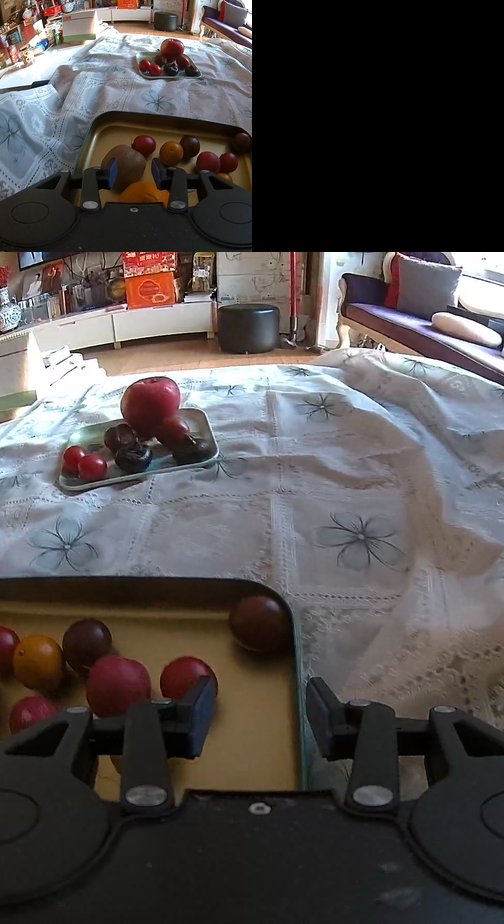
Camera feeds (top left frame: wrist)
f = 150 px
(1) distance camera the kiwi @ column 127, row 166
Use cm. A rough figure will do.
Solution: Looks like 18 cm.
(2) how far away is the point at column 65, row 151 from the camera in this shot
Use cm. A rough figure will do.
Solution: Approximately 26 cm.
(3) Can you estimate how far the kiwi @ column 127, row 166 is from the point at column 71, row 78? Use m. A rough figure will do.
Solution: About 0.35 m.
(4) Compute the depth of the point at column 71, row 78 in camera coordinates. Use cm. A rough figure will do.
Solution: The camera is 42 cm from the point at column 71, row 78.
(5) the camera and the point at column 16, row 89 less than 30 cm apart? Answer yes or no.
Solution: no
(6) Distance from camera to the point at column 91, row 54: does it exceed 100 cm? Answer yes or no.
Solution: no
